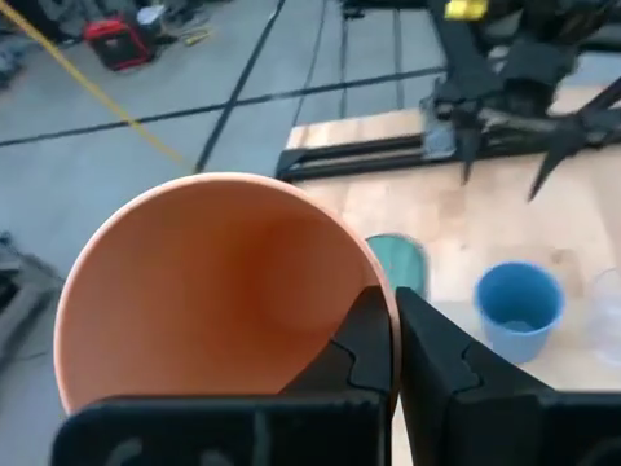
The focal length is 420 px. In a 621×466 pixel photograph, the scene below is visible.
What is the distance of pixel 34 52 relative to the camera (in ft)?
16.814

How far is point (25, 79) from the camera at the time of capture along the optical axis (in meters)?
4.660

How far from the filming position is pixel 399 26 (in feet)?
10.185

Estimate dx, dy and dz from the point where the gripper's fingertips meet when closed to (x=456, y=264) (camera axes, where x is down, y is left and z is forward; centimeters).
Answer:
(2.7, -19.6, 49.8)

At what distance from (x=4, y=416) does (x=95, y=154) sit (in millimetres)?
1864

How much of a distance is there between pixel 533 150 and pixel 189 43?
4039 millimetres

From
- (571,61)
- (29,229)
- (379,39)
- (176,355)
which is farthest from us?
(379,39)

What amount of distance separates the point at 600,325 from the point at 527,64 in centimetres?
30.1

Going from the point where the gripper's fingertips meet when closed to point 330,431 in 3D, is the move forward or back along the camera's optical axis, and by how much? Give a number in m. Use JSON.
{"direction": "back", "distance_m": 0.072}

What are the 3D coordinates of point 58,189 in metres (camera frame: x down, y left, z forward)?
(-0.285, 1.652, 2.926)

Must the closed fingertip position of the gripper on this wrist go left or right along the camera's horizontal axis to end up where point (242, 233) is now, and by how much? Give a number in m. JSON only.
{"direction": "left", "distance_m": 0.043}

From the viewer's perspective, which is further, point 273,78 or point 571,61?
point 273,78

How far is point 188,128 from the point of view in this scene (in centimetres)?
297.7

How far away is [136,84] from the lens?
12.387 feet

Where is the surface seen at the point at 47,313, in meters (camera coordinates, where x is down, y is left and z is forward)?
(0.385, 1.240, 2.096)

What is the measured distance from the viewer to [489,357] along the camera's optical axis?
0.065 m

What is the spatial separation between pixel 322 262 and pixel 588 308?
1.470ft

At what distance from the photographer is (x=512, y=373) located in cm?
6.0

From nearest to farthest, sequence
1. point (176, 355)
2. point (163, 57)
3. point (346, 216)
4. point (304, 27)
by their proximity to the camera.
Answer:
1. point (176, 355)
2. point (346, 216)
3. point (304, 27)
4. point (163, 57)

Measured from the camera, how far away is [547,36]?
0.388 metres

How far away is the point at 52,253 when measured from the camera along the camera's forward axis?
2.464 meters

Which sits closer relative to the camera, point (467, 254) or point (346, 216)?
point (467, 254)

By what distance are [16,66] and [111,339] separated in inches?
233.09

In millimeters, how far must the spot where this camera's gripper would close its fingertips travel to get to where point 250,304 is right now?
66

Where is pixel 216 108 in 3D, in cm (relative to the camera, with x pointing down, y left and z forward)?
(-88.5, 65.6, 305.5)

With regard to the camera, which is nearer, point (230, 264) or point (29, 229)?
point (230, 264)
